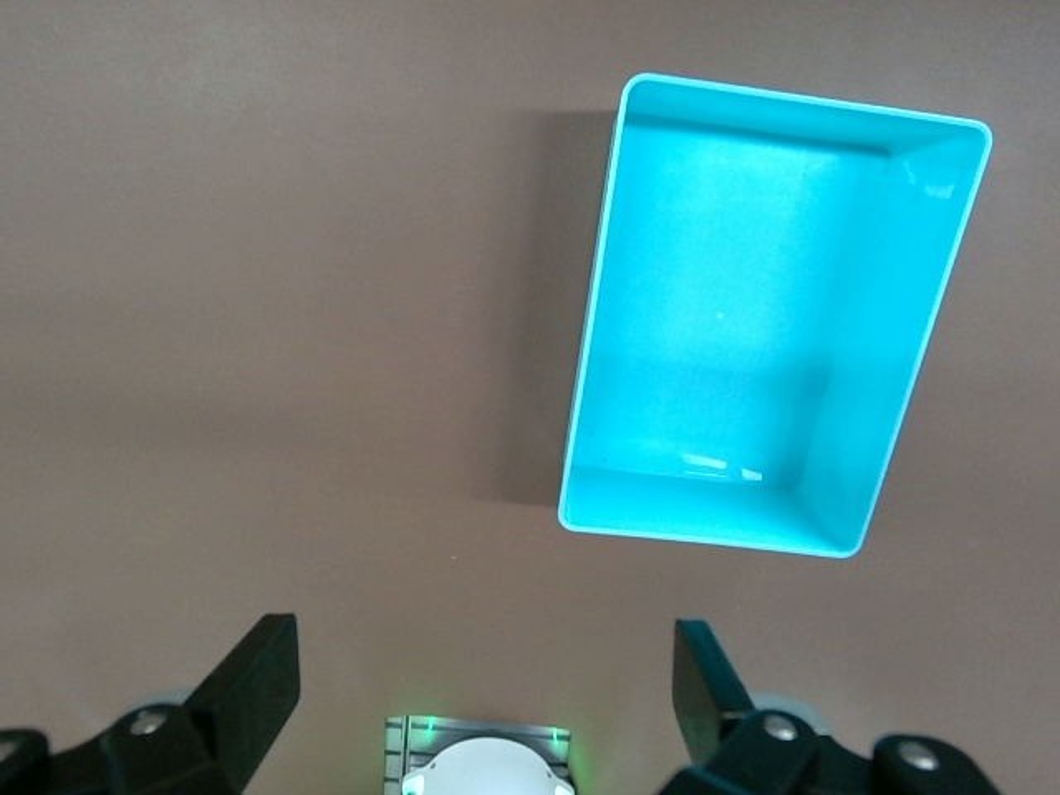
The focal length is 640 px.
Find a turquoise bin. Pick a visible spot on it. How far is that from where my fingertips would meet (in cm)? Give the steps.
Where the fingertips would meet: pixel (491, 633), depth ≈ 16.4 cm
Turquoise bin: pixel (782, 231), depth ≈ 52.1 cm
Ahead = object depth − fingertip depth = 52.1 − 16.4 = 35.7 cm
Right of the fingertips ≈ 21.3 cm
Down from the fingertips ≈ -19.8 cm
Distance = √(ahead² + right² + down²) = √(35.7² + 21.3² + (-19.8)²) = 46.0 cm
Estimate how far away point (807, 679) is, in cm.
66.2
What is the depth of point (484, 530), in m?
0.603
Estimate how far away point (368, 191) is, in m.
0.508
